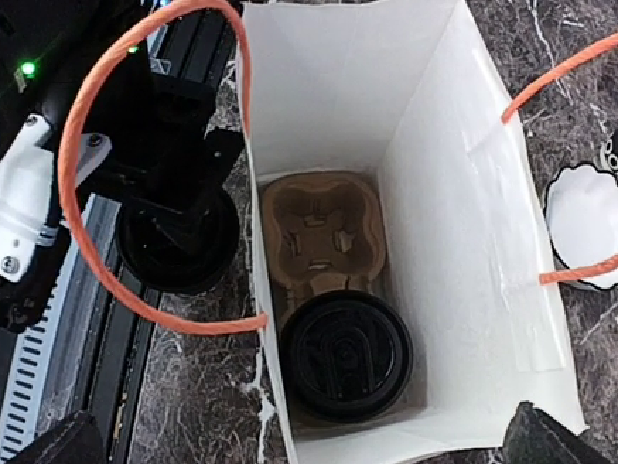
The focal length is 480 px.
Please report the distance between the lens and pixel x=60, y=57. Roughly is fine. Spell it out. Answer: Twelve centimetres
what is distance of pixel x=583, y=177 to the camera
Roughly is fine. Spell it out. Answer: Forty-seven centimetres
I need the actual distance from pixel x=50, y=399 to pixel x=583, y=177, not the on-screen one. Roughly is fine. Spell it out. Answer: Fifty-eight centimetres
